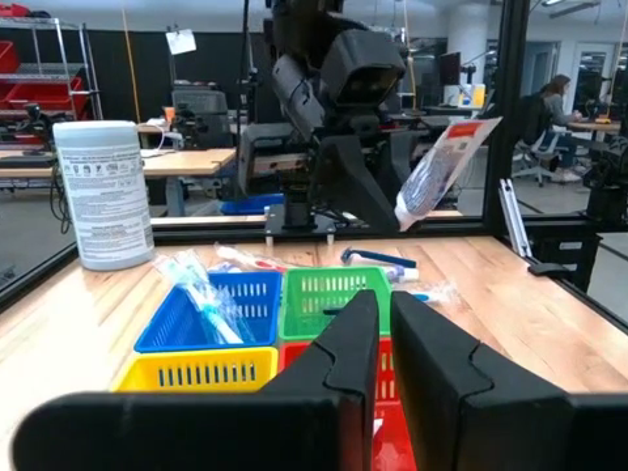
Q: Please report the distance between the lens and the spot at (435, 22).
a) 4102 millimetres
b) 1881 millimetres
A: a) 4102 millimetres
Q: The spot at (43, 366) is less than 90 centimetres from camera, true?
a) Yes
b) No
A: a) Yes
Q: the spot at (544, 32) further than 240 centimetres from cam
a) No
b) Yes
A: b) Yes
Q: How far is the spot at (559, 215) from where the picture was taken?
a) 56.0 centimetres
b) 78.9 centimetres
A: b) 78.9 centimetres
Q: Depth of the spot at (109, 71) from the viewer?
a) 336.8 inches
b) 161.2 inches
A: b) 161.2 inches
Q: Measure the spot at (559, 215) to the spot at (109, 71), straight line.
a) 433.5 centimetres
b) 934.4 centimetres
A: a) 433.5 centimetres
